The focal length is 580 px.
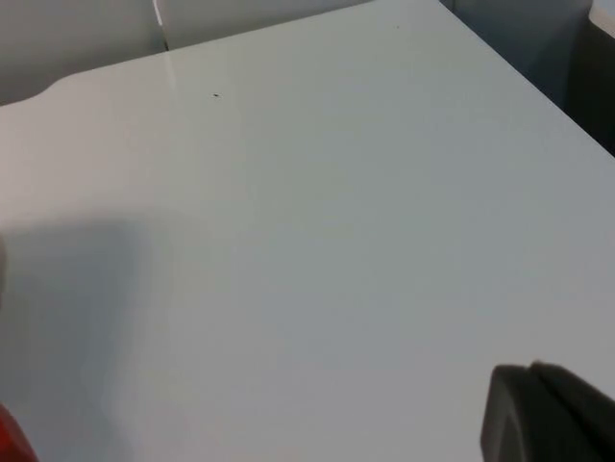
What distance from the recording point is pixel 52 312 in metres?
0.491

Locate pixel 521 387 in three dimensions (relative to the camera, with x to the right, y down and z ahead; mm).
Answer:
(39, 25, 106)

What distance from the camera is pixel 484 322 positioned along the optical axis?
456 millimetres

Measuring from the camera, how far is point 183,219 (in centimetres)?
55.2

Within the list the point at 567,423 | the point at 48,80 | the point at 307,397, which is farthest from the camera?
the point at 48,80

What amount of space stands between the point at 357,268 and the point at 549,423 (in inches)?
16.03

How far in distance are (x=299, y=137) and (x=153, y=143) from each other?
0.515ft

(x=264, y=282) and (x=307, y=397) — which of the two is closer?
(x=307, y=397)

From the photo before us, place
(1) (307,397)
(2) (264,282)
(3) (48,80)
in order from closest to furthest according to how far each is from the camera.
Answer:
(1) (307,397), (2) (264,282), (3) (48,80)

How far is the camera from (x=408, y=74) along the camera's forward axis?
2.241 feet

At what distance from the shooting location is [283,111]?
0.654 m

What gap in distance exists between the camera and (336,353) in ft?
1.466

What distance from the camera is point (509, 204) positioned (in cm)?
53.6

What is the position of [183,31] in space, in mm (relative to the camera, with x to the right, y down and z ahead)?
(-159, -280, 763)

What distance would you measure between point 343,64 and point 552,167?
0.277 m

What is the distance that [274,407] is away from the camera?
0.422 metres

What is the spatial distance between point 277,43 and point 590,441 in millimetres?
720

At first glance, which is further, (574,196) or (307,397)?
(574,196)

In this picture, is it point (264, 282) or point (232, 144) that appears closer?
point (264, 282)

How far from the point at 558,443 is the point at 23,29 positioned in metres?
0.768

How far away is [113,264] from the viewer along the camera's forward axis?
52.2 cm

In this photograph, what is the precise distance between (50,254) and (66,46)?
328 millimetres

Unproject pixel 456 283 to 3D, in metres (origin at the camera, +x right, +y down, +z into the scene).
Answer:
(0.124, 0.029, 0.482)
